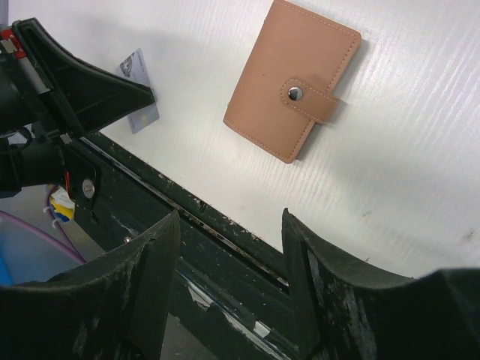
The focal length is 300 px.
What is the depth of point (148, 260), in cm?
10.0
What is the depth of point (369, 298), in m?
0.048
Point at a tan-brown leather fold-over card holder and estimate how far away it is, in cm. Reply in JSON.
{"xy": [302, 52], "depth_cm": 21.2}
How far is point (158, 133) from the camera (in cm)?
33.2
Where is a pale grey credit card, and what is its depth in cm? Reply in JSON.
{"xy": [132, 69], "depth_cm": 34.3}
